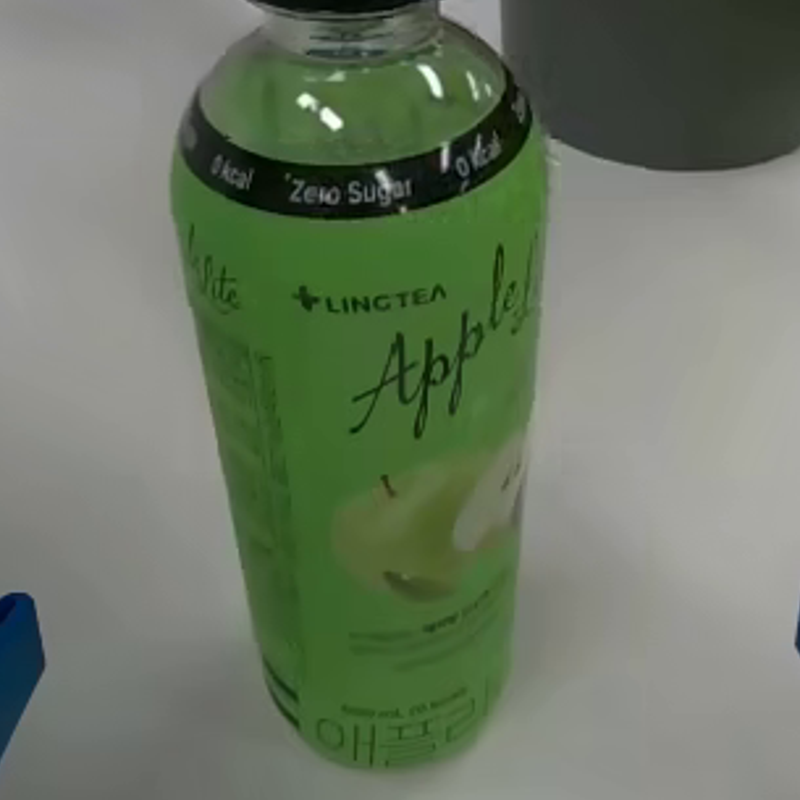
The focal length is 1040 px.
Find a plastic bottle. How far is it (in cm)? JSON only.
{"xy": [363, 221], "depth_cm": 14.6}
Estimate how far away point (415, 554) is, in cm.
19.2
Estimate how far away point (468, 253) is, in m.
0.153
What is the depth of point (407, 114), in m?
0.147
